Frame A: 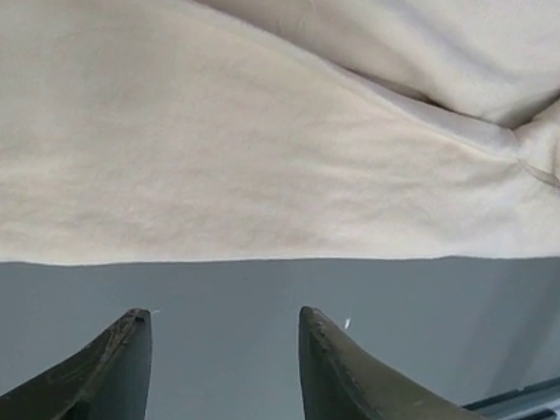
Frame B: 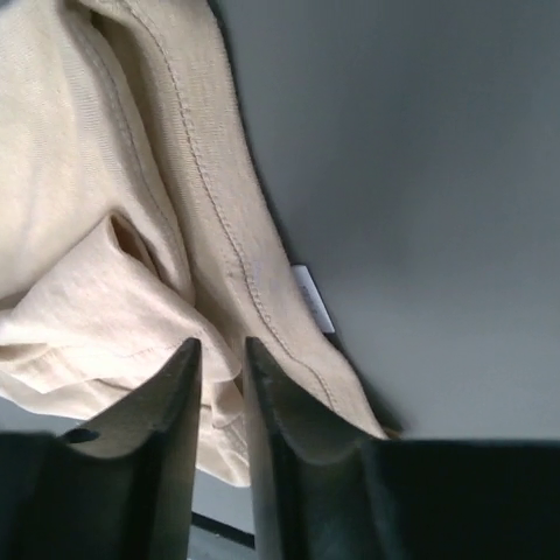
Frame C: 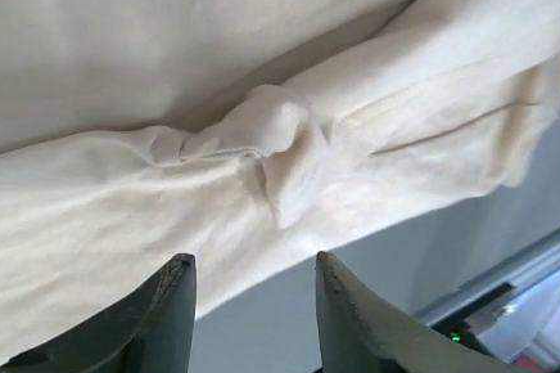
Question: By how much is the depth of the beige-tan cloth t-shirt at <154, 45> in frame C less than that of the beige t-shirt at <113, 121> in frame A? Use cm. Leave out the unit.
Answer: 6

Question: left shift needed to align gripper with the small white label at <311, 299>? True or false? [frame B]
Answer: False.

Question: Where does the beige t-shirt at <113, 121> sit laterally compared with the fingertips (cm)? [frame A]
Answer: left by 4

